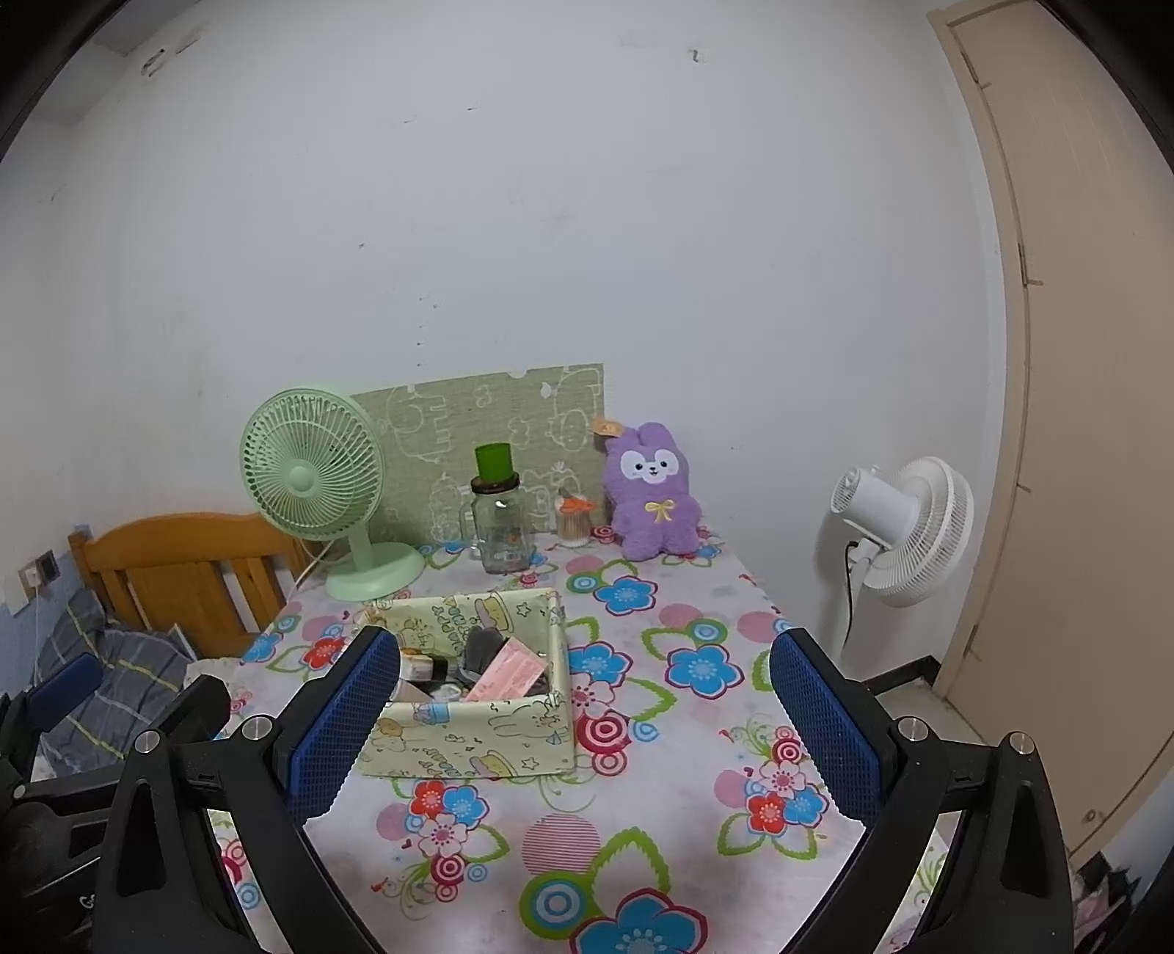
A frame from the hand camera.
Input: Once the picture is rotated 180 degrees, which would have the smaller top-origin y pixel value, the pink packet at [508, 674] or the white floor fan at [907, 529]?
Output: The pink packet
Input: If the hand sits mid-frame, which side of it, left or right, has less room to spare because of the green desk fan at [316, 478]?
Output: Left
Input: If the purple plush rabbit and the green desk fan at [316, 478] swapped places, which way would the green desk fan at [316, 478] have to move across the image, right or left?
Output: Right
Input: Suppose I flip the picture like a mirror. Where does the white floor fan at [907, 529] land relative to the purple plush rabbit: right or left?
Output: Left
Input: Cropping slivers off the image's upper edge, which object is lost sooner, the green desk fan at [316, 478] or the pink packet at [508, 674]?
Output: The green desk fan
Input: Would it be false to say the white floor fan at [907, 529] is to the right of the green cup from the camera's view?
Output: No
